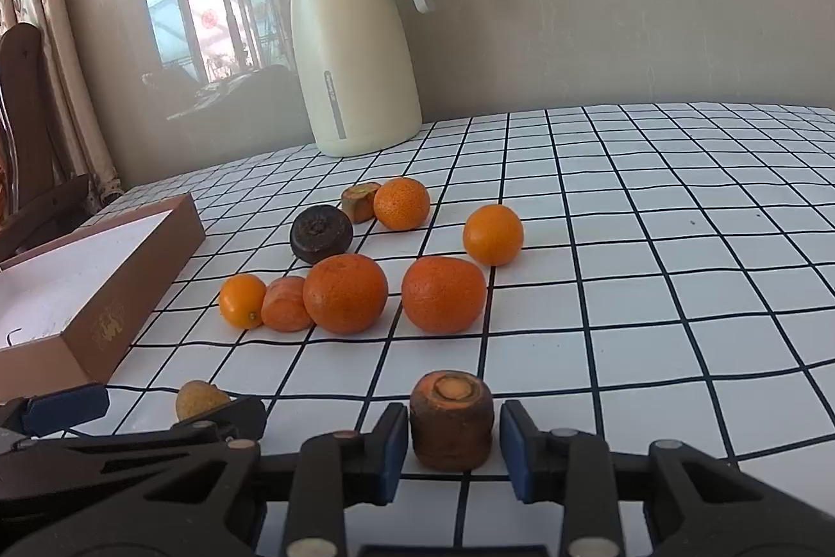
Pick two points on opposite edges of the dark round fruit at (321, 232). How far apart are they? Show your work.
Physical span ≈ 4.3 cm
Edges: (290, 244), (350, 221)
Span in pixels = √((350 - 290)² + (244 - 221)²) = 64 px
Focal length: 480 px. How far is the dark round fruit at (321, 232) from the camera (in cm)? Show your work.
Distance = focal length · physical span / span in pixels = 480 · 4.3 / 64 = 32.2 cm
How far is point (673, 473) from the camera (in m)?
0.077
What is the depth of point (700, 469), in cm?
7.8
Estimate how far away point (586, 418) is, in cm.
17.1
